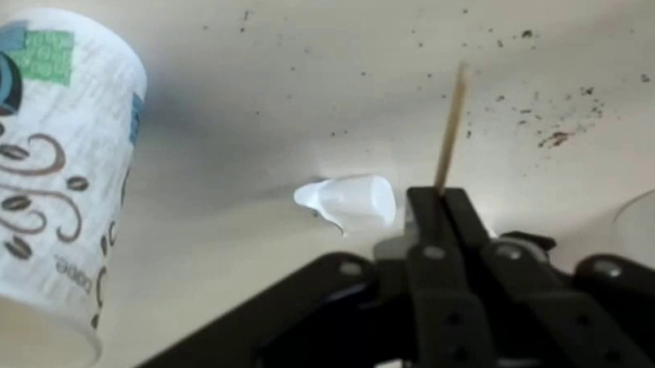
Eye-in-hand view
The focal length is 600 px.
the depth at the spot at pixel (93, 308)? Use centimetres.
It's roughly 18.2cm from the lens.
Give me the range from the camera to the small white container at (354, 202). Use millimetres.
289mm from the camera.
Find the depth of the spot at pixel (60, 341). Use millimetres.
Depth: 189mm.
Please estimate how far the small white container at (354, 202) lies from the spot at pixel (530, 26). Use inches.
Just about 4.6in.
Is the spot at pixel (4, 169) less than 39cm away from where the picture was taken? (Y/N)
Y
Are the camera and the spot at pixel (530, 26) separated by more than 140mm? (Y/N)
Y
